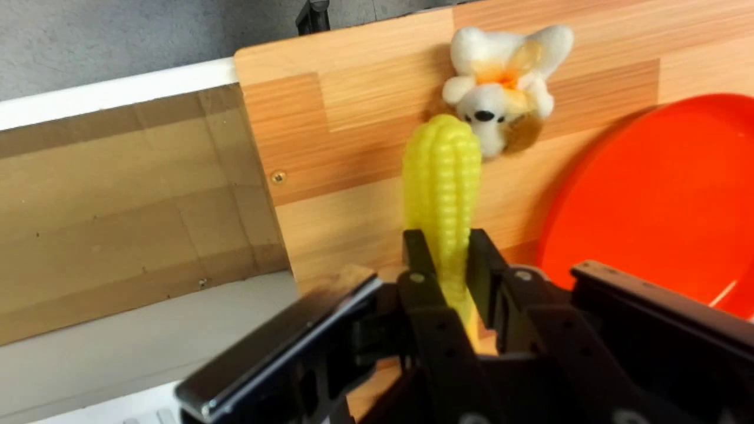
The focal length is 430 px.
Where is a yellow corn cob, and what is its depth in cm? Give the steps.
Location: (443, 155)
Endpoints: (406, 227), (469, 229)
Size in the image = √((469 - 406)² + (229 - 227)²) = 63 px
Actual size ≈ 2.6 cm
Depth = focal length × actual size / size in the image = 430 × 2.6 / 63 = 17.7 cm
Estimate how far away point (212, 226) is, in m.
0.303
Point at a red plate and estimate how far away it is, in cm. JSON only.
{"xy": [652, 211], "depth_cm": 26.6}
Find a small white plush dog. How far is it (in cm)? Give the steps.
Location: (506, 62)
Endpoints: (507, 33), (509, 140)
Size in the image = √((509 - 507)² + (140 - 33)²) = 107 px
Actual size ≈ 4.9 cm
Depth = focal length × actual size / size in the image = 430 × 4.9 / 107 = 19.7 cm
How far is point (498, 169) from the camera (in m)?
0.240
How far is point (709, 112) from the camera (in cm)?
24.5
